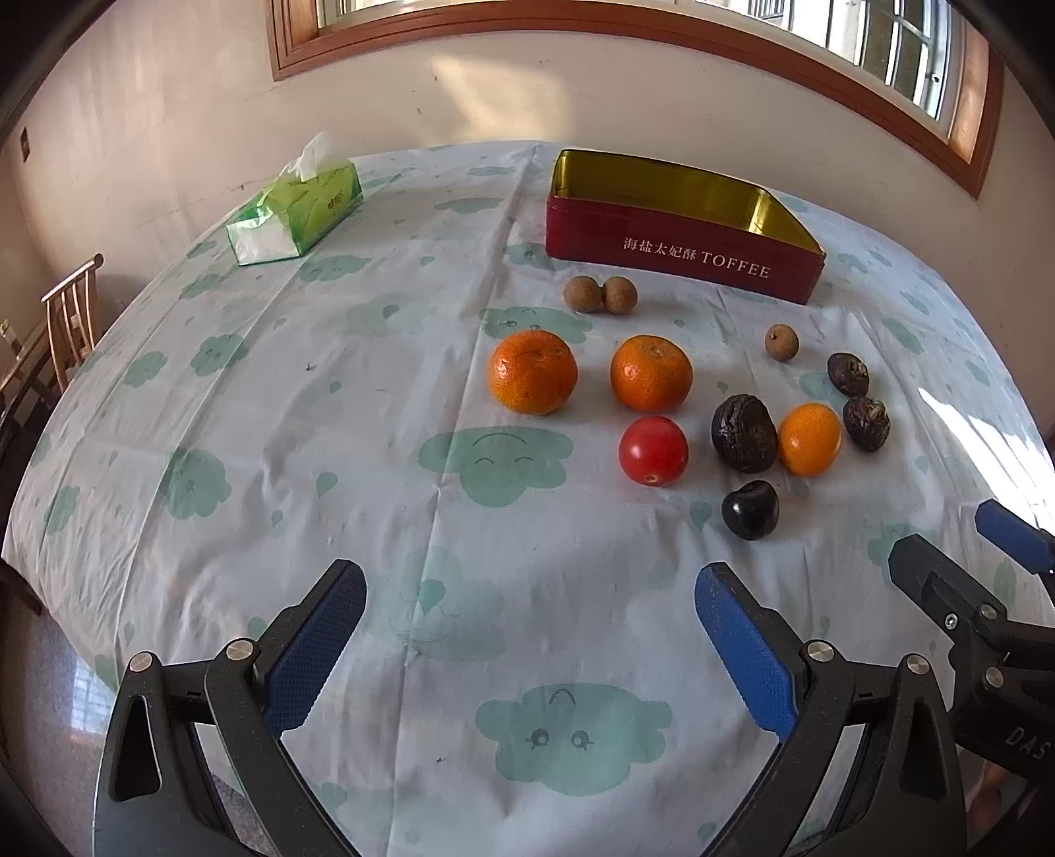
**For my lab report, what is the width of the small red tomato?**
Approximately 0.030 metres.

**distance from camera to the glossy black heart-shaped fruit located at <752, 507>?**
Approximately 0.150 metres.

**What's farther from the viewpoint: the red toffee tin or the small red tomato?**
The red toffee tin.

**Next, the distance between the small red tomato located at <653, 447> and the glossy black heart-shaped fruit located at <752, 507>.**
Approximately 0.050 metres.

